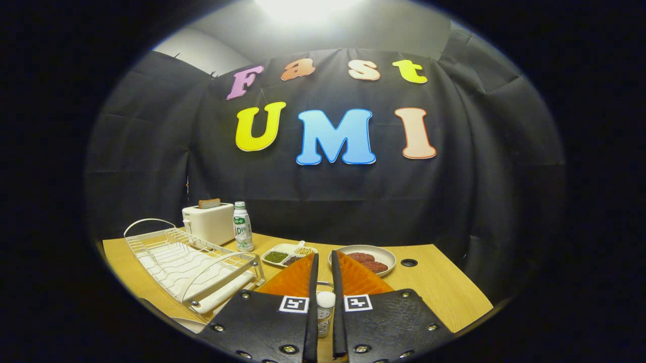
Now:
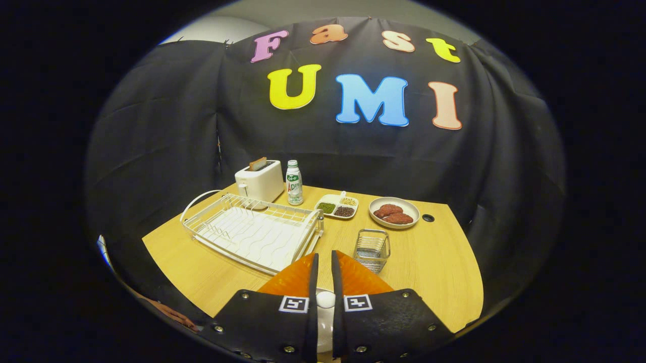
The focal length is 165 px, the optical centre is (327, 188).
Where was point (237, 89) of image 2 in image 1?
[210, 128]
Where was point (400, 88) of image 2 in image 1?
[365, 120]
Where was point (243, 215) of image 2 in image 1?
[186, 253]
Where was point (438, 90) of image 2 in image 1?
[405, 117]
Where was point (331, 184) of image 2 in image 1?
[291, 234]
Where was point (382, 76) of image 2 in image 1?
[345, 110]
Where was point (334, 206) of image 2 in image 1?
[286, 256]
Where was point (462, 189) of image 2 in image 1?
[449, 224]
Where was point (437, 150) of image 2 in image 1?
[412, 185]
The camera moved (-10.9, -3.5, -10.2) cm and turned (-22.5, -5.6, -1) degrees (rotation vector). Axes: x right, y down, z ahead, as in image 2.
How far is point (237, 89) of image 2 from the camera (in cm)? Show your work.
Same point in image 1: (210, 128)
Lens distortion: too large to triangulate
Estimated depth: about 72.8 cm
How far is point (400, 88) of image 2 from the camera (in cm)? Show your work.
Same point in image 1: (365, 120)
Lens distortion: too large to triangulate
Estimated depth: about 57.9 cm
